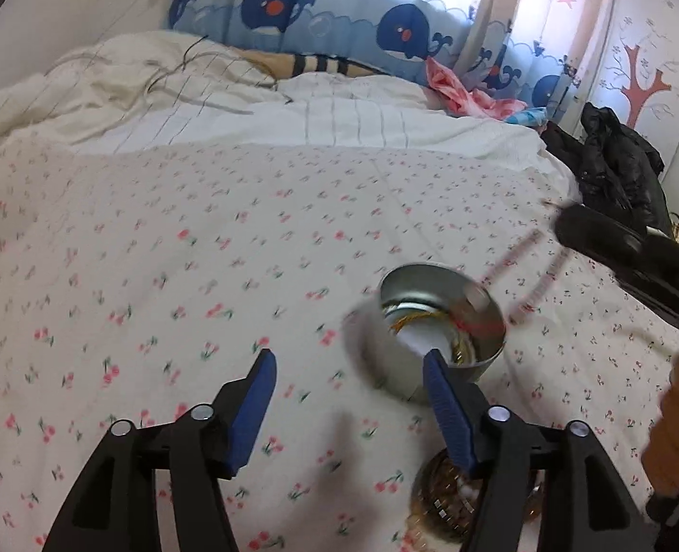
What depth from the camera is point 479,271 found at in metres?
0.295

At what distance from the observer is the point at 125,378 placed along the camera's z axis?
0.144 m

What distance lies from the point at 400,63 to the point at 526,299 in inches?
39.12

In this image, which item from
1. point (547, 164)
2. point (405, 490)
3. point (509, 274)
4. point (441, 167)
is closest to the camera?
point (405, 490)

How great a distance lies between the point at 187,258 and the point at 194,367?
102 mm

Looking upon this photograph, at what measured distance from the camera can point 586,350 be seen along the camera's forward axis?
0.243 meters

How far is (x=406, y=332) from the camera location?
22.2 centimetres

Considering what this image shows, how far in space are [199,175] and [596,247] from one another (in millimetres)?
389

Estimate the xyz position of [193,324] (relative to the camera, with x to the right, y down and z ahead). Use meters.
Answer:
(-0.102, 0.033, 0.185)

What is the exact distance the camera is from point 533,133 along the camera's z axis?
79.3 cm

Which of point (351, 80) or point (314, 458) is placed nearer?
point (314, 458)

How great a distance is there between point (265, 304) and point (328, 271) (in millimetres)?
69

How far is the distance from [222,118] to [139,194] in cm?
28.1

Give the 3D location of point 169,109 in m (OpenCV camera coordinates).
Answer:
(-0.369, -0.360, 0.486)

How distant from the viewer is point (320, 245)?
0.282m

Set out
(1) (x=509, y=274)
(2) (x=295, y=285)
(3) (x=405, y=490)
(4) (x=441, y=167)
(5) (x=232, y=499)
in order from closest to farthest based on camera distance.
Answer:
(5) (x=232, y=499)
(3) (x=405, y=490)
(2) (x=295, y=285)
(1) (x=509, y=274)
(4) (x=441, y=167)

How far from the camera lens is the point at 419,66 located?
2.871 feet

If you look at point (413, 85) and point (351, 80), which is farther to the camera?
point (413, 85)

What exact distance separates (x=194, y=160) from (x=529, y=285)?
45.9 cm

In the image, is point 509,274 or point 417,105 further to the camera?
point 417,105

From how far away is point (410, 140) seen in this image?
0.582 meters

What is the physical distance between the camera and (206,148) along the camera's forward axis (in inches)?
15.38

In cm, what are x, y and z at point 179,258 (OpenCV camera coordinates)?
(-13.4, -1.5, 22.1)
